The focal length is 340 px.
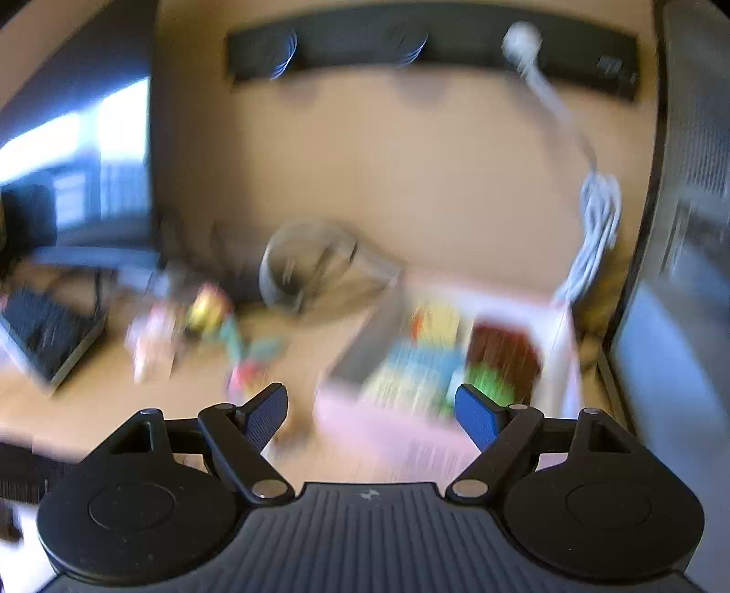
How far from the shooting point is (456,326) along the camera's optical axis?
0.359 meters

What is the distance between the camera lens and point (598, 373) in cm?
32.2

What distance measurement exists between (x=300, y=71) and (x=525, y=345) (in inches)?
15.19

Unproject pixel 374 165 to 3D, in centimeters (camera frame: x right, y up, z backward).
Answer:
(0.6, 16.7, -37.4)

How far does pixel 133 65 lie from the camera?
9.87 inches

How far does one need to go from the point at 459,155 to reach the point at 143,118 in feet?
1.202

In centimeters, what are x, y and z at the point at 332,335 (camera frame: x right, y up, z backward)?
(-4.4, -3.2, -39.9)

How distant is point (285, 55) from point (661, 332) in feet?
1.543

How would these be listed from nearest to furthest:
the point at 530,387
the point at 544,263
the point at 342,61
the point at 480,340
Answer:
the point at 530,387 < the point at 480,340 < the point at 342,61 < the point at 544,263

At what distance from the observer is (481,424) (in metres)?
0.103

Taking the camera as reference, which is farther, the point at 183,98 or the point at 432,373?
the point at 183,98

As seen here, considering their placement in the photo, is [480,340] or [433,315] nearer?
[480,340]

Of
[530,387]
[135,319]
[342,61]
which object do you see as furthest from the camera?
[135,319]

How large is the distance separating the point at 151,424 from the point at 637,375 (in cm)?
35.4

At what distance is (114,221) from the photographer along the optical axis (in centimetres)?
34.5

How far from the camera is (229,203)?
45.1 centimetres

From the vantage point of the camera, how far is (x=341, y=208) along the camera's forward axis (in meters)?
0.412

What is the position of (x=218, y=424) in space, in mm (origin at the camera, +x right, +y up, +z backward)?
(-39, -30, -78)

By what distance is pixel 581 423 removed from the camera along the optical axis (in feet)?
0.244

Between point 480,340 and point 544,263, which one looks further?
point 544,263

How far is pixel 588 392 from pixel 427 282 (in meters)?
0.220

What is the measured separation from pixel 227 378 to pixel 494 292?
0.300 metres

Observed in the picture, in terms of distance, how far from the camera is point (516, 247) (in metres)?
0.375
